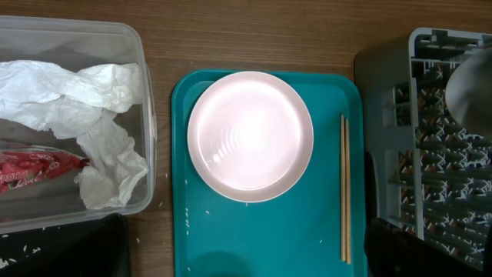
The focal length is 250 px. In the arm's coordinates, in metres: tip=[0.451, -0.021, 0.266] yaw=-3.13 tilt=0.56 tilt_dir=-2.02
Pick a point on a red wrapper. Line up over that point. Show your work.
Red wrapper: at (33, 164)
Going straight down, the gripper lands at: (194, 170)
Gap right in the picture ~ -0.162 m
Gap up in the picture ~ 0.014 m
Picture right, in the arm's axes = (cos(yaw), sin(yaw)) = (cos(-3.13), sin(-3.13)) = (-1.000, -0.012)
Picture up, in the arm's axes = (-sin(yaw), cos(yaw)) = (0.012, -1.000)
Move = gap right * picture right + gap up * picture up = -0.162 * (-1.000, -0.012) + 0.014 * (0.012, -1.000) = (0.162, -0.012) m
Target = tip + move = (0.451, -0.021) + (0.162, -0.012) = (0.613, -0.033) m
Distance to move = sqrt(0.162**2 + (-0.012)**2) = 0.162 m
Lined up to begin with (within 0.02 m)? 0.162 >= 0.02, so no
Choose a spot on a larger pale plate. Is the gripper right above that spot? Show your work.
Larger pale plate: at (250, 125)
Going straight down, the gripper lands at: (194, 170)
Gap right in the picture ~ 0.081 m
Gap up in the picture ~ 0.067 m
Picture right, in the arm's axes = (cos(yaw), sin(yaw)) = (cos(-3.13), sin(-3.13)) = (-1.000, -0.012)
Picture up, in the arm's axes = (-sin(yaw), cos(yaw)) = (0.012, -1.000)
Move = gap right * picture right + gap up * picture up = 0.081 * (-1.000, -0.012) + 0.067 * (0.012, -1.000) = (-0.080, -0.068) m
Target = tip + move = (0.451, -0.021) + (-0.080, -0.068) = (0.371, -0.089) m
Distance to move = sqrt((-0.080)**2 + (-0.068)**2) = 0.105 m
Lined up (within 0.02 m)? 0.105 >= 0.02, so no
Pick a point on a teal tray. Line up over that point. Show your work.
Teal tray: at (269, 238)
Going straight down, the gripper lands at: (194, 170)
Gap right in the picture ~ 0.114 m
Gap up in the picture ~ -0.105 m
Picture right, in the arm's axes = (cos(yaw), sin(yaw)) = (cos(-3.13), sin(-3.13)) = (-1.000, -0.012)
Picture up, in the arm's axes = (-sin(yaw), cos(yaw)) = (0.012, -1.000)
Move = gap right * picture right + gap up * picture up = 0.114 * (-1.000, -0.012) + (-0.105) * (0.012, -1.000) = (-0.115, 0.104) m
Target = tip + move = (0.451, -0.021) + (-0.115, 0.104) = (0.336, 0.083) m
Distance to move = sqrt((-0.115)**2 + 0.104**2) = 0.155 m
Lined up to begin with (within 0.02 m)? 0.155 >= 0.02, so no
